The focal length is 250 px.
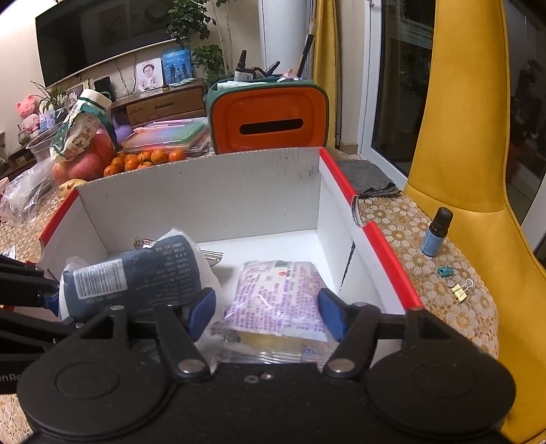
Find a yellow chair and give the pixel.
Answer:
[478, 136]

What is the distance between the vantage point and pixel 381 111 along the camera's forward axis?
124.5 centimetres

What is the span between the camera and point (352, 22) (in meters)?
0.976

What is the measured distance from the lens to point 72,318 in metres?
0.098

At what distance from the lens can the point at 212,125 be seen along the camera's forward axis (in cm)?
33.8

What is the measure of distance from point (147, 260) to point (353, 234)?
13.6 centimetres

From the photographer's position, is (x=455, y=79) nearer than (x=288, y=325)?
No

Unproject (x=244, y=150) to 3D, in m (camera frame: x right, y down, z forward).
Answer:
(-0.037, -0.127, 0.375)

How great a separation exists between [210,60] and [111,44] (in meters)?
0.770

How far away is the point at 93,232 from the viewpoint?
25.4 cm

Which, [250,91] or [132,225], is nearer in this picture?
[132,225]

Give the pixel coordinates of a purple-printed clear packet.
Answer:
[276, 297]

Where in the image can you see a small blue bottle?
(435, 232)

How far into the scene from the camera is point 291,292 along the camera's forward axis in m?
0.133

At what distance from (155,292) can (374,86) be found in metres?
1.455

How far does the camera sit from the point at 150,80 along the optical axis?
1445 mm

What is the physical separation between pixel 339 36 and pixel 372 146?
2.307 ft

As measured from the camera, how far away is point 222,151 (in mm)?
368

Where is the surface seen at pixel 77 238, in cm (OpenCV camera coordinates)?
(-20.7, 0.6, 21.9)

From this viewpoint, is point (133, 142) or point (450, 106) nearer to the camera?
point (450, 106)
